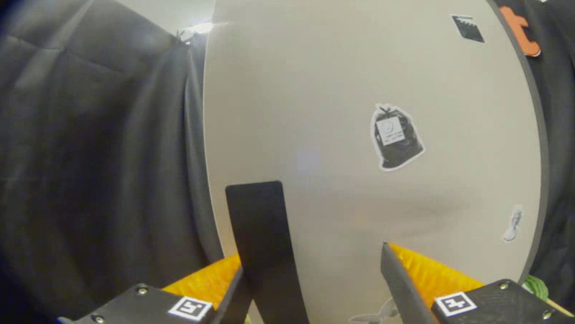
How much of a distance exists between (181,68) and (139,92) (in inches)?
12.07

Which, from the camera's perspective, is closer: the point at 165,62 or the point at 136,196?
the point at 136,196

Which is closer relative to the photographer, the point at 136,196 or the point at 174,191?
the point at 136,196

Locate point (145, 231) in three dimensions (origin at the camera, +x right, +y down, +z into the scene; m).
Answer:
(-0.472, 0.255, 0.641)

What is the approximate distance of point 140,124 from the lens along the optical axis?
70.1 centimetres

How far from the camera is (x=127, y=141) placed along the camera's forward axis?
647 mm

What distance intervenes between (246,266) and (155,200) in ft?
2.428

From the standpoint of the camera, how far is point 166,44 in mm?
820

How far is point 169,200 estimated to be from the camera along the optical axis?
76.8 cm

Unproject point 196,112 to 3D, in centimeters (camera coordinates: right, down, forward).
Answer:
(-38.0, -22.3, 90.2)

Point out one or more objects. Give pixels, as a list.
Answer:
- pale door (364,103)
- dark handle (268,258)

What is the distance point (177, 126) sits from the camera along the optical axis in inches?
34.25

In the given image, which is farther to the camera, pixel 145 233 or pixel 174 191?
pixel 174 191

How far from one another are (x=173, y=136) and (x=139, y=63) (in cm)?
35.9

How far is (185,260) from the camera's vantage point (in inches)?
29.39

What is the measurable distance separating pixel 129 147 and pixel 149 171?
11.8cm

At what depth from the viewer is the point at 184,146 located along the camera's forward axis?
35.30 inches

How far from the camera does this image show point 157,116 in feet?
2.548
